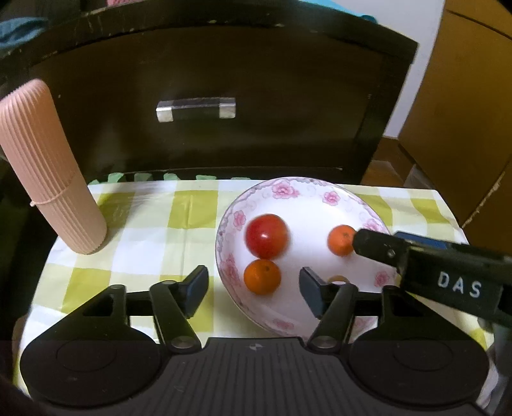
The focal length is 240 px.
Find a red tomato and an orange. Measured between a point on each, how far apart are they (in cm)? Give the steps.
Red tomato: pixel (267, 237), depth ~ 21.9 cm
Orange: pixel (262, 275), depth ~ 20.0 cm
Difference in the image plane ~ 3.1 cm
Depth difference = 21.9 - 20.0 = 1.9 cm
Straight-line distance = sqrt(difference in the image plane**2 + depth difference**2) = sqrt(3.1**2 + 1.9**2) = 3.6 cm
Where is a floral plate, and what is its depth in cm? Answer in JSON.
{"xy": [312, 207], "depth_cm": 27.8}
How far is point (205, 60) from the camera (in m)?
0.216
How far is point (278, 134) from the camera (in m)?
0.308
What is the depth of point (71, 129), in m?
0.239
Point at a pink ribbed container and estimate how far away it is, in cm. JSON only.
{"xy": [57, 201], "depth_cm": 15.9}
